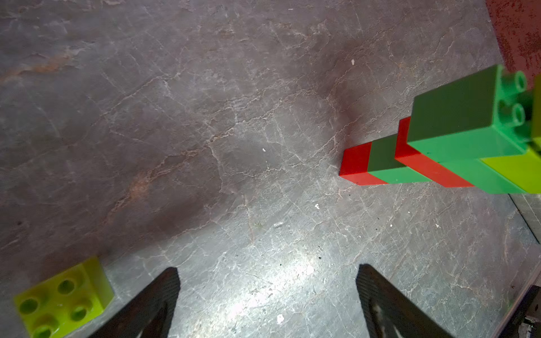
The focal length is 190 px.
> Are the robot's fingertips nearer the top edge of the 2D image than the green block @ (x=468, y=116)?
No.
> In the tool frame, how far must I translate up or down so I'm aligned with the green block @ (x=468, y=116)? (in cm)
Go 7 cm up.
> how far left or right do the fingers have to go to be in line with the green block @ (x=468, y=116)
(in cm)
Best guess: 10 cm to the right.
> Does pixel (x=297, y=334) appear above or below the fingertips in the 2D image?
Pixel (x=297, y=334) appears below the fingertips in the 2D image.
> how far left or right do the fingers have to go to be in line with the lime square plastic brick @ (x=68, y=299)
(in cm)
Best guess: 12 cm to the left.
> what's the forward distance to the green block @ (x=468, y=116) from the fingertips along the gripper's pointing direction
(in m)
That'd be 0.03 m.
